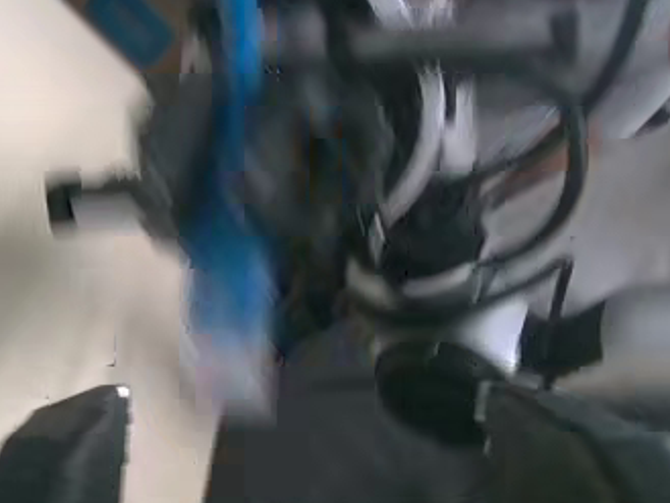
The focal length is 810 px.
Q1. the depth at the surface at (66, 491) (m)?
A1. Approx. 0.067 meters

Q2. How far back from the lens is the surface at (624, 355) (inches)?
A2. Approx. 13.6 inches

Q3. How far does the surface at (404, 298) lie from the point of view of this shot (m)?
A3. Approx. 0.357 meters

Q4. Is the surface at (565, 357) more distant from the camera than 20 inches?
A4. Nope

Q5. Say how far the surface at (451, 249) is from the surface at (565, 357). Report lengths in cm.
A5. Approx. 7.4 centimeters

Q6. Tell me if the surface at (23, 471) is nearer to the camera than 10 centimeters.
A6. Yep

